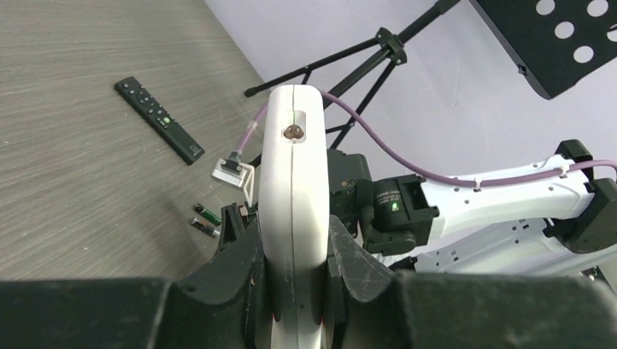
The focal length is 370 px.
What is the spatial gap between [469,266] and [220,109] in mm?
490

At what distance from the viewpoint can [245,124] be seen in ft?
2.354

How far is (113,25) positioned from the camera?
22.66 inches

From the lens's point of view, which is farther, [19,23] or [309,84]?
[309,84]

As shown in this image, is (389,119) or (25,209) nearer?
(25,209)

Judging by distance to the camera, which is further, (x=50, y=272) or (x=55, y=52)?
(x=55, y=52)

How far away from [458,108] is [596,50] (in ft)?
0.972

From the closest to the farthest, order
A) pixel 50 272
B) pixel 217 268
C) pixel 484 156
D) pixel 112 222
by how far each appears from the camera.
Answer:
pixel 217 268 → pixel 50 272 → pixel 112 222 → pixel 484 156

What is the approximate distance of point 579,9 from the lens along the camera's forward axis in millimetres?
508

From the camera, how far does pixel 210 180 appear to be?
0.560 m

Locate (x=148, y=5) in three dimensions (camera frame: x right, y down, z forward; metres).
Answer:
(-0.299, -0.315, 0.677)

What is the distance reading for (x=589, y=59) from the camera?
513mm

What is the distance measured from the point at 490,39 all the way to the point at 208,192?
2.043ft

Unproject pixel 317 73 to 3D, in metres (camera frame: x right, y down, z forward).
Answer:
(0.021, -0.233, 0.854)

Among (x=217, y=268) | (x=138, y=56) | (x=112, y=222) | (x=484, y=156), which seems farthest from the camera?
(x=484, y=156)

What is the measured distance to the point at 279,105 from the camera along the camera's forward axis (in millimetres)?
103

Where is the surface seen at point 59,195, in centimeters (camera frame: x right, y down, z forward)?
(-25.9, 2.2, 37.6)

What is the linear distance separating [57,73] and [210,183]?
0.241 m

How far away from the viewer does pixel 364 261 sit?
0.092m

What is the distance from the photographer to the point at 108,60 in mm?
528

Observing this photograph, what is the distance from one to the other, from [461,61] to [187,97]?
55.0cm

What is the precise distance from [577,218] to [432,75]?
1.461 feet

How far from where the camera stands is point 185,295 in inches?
1.61
